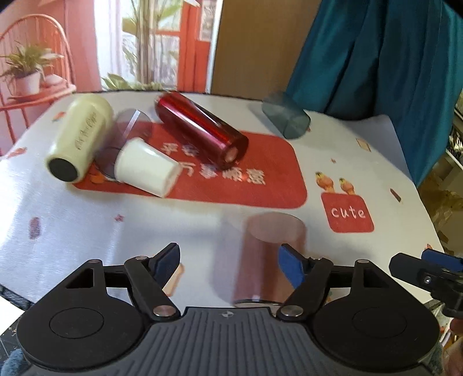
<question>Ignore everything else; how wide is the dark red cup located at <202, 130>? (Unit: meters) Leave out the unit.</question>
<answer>0.058</answer>
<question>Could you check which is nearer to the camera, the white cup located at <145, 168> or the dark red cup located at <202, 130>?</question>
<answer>white cup</answer>
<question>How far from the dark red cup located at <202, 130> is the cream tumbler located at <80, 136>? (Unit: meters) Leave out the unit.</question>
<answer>0.180</answer>
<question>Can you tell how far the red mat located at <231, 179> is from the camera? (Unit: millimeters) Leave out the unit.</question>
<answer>316</answer>
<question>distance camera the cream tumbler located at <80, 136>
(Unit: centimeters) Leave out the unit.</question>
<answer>24.3</answer>
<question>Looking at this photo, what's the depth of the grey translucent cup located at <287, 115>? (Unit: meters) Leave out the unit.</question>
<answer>0.371</answer>
